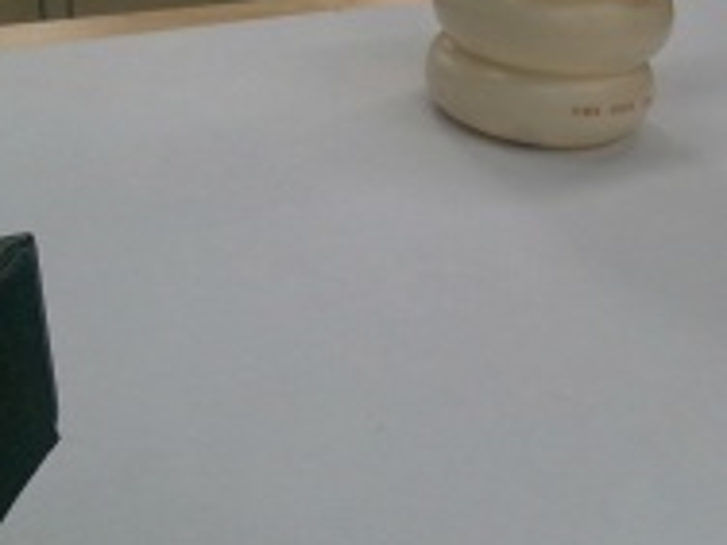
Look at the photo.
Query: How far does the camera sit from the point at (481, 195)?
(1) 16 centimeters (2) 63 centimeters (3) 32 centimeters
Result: (3)
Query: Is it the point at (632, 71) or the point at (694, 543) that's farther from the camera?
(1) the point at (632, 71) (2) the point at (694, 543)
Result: (1)
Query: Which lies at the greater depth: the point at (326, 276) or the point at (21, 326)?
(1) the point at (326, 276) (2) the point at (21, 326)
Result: (1)
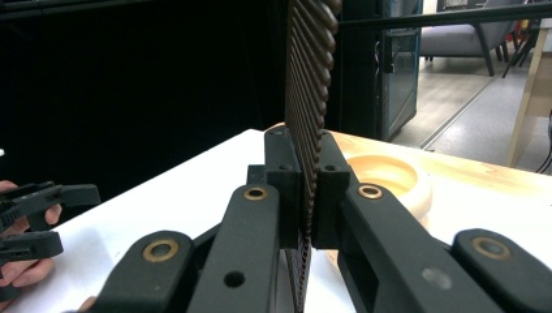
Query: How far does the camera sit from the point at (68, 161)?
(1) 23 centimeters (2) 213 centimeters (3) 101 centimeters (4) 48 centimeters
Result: (3)
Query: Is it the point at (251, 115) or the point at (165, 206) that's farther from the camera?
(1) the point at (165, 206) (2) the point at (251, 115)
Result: (2)
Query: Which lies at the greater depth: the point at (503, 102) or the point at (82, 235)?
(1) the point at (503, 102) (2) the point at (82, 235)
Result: (1)
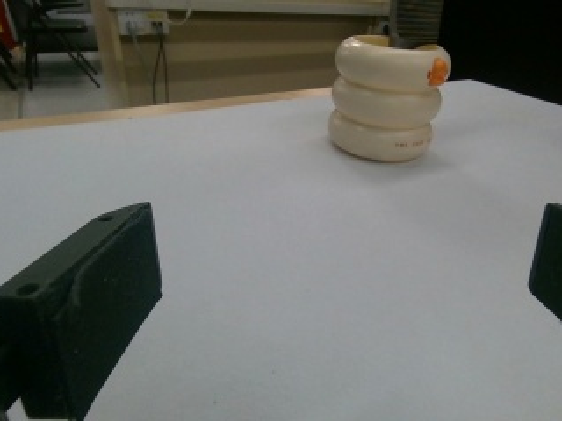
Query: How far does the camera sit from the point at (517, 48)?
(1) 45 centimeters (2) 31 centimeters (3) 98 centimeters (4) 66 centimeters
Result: (3)
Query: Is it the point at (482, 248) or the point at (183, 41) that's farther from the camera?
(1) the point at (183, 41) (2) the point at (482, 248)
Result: (1)
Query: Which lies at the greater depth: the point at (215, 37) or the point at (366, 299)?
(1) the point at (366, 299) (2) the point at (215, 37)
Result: (2)
